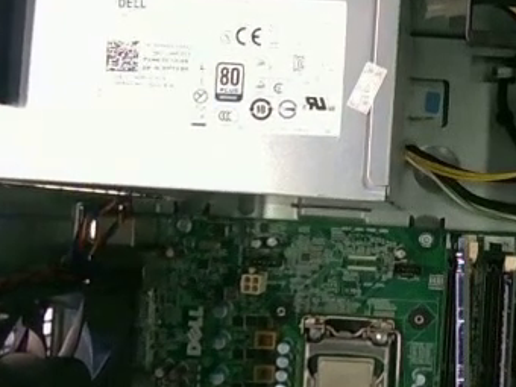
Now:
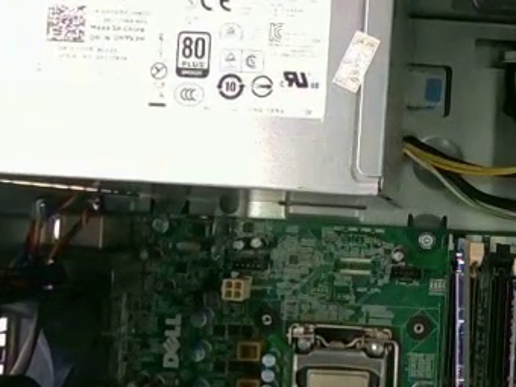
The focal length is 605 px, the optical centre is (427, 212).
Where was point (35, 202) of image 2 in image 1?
[75, 205]
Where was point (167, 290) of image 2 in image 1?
[191, 285]
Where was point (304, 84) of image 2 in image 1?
[323, 107]
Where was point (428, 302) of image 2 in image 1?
[428, 296]
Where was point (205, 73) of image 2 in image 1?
[239, 98]
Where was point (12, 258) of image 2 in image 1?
[63, 255]
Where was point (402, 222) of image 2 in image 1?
[404, 223]
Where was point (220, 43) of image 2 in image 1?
[252, 72]
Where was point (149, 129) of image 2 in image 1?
[192, 145]
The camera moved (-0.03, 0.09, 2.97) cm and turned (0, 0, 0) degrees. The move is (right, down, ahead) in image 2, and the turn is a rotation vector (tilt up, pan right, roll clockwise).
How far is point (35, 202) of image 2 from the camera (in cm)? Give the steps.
Match in image 1: (75, 205)
Lens distortion: too large to triangulate
Estimated depth ≈ 23.6 cm
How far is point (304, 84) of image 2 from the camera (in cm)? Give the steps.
Match in image 1: (323, 107)
Lens distortion: small
Without the rotation = (323, 107) rotated by (0, 0, 0) degrees = (323, 107)
Shift in y = 107 - 84 = 23 px
Pixels from centre = 107 - 212 = -105 px
Depth = (focal length × move down - pixels from centre × move ahead) / shift = (605 × 0.09 - (-105) × 2.97) / 23 = (54.45 - (-311.85)) / 23 = 366.3 / 23 = 15.9 cm
